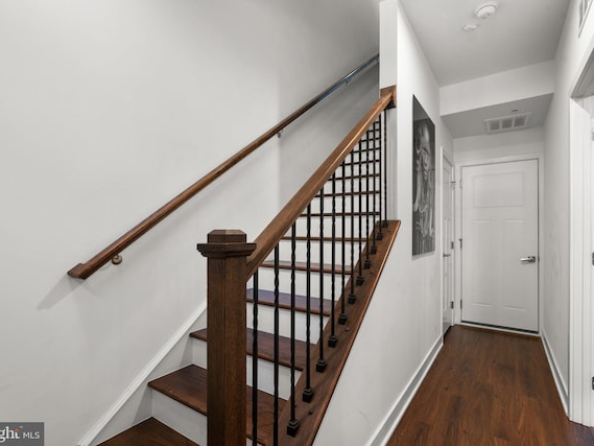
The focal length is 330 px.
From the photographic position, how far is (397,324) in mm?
1997

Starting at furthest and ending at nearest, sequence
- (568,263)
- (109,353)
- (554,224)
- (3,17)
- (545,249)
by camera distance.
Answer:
(545,249)
(554,224)
(568,263)
(109,353)
(3,17)

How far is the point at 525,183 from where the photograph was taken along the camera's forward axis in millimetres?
3609

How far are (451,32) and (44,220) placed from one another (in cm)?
282

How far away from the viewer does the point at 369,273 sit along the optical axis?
1713 millimetres

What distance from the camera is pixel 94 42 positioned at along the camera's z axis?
157 centimetres

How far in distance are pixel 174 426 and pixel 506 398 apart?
2.15m

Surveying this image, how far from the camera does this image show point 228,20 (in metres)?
2.18

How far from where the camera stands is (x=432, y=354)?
287 centimetres

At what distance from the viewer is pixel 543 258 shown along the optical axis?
3437 millimetres

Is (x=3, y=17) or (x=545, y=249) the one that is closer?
(x=3, y=17)

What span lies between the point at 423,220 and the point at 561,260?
975mm

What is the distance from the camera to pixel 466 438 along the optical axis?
1.82 meters

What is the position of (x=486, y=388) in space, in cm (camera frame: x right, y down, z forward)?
(141, 122, 239)

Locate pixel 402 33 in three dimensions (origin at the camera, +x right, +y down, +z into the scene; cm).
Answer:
(71, -126, 217)

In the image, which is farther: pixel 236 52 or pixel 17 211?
pixel 236 52

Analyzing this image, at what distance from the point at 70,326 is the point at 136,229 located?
1.65 feet

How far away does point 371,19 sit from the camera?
2.96 meters

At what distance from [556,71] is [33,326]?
3.72 m

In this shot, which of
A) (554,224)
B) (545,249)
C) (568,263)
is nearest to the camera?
(568,263)

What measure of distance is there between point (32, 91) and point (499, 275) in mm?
4353

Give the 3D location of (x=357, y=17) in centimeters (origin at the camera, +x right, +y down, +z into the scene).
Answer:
(55, -186, 295)

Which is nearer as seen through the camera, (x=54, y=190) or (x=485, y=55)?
(x=54, y=190)
